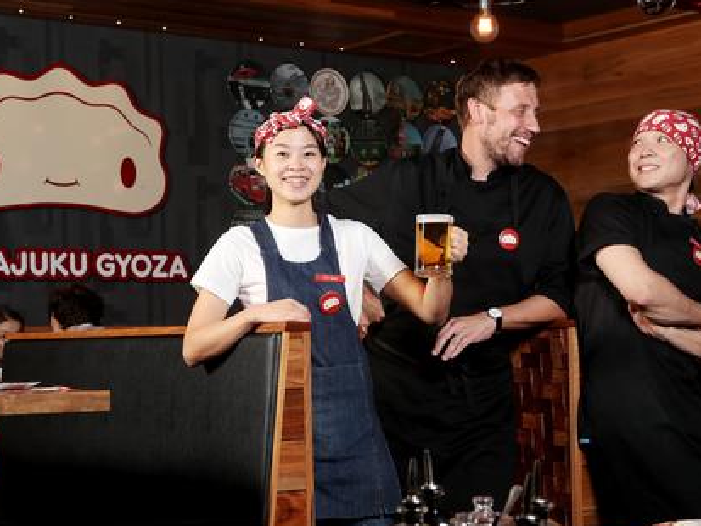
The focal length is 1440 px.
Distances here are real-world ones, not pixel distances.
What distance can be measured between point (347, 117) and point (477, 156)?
6201 millimetres

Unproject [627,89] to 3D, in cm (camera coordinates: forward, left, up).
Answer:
(1004, -194, 122)

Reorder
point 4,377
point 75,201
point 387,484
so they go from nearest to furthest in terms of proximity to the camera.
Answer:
1. point 387,484
2. point 4,377
3. point 75,201

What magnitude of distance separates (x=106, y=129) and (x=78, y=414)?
4903mm

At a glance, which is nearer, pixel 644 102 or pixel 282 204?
pixel 282 204

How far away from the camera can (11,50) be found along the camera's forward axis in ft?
28.9

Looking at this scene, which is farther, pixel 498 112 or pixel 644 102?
pixel 644 102

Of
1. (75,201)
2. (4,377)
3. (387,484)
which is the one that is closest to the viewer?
(387,484)

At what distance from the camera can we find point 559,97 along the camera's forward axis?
10.6 m

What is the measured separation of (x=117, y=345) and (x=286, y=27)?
526 cm

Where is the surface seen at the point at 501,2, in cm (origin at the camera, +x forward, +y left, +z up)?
(690, -73, 125)

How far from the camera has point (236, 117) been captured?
31.6 feet

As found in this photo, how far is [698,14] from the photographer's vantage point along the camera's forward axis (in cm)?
938

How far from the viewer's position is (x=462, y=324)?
12.5 feet

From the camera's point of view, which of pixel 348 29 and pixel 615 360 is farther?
pixel 348 29

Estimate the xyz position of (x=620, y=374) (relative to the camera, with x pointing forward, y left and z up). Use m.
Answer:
(3.56, -0.67, -0.28)

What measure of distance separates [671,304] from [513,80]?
0.81 metres

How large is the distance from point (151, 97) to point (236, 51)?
2.34ft

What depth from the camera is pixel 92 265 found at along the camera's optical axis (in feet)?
29.6

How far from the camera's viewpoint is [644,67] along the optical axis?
992cm

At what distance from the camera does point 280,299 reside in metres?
3.52

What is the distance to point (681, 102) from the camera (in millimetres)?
9697

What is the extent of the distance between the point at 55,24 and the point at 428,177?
546 cm
